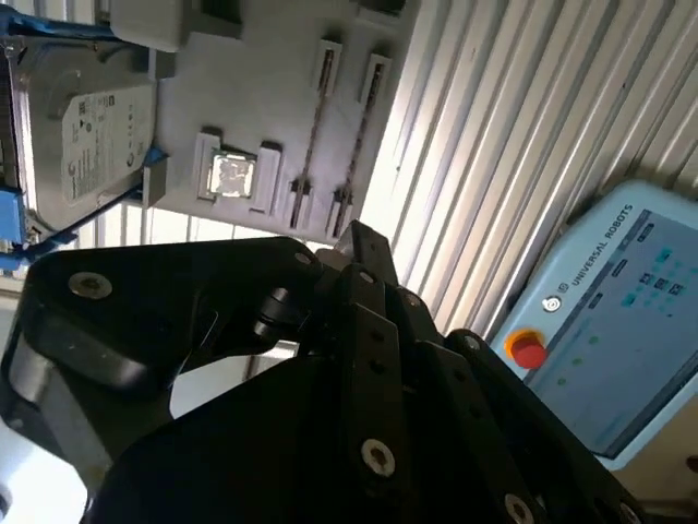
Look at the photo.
i wonder if the square silver processor chip seen at <231, 179> is wider than 2 cm
True or false? -> True
